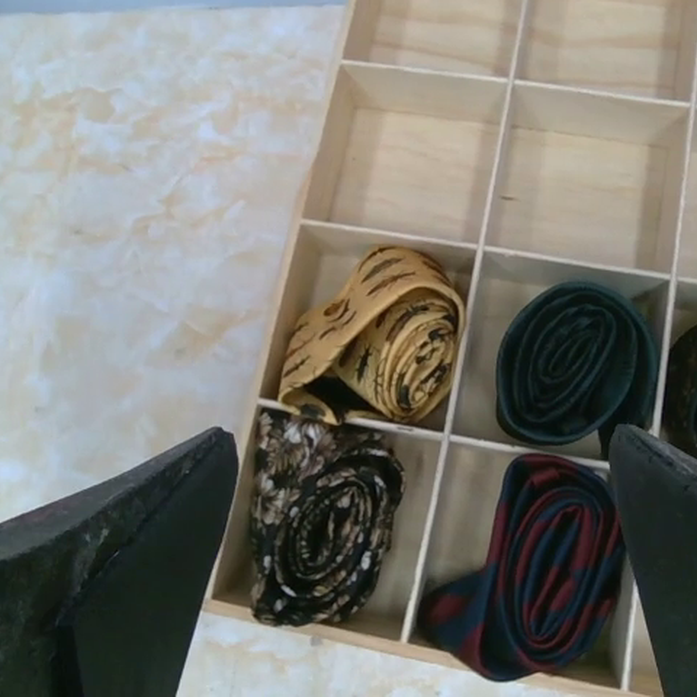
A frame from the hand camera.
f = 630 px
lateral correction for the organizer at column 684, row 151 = Right
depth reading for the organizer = 0.370 m
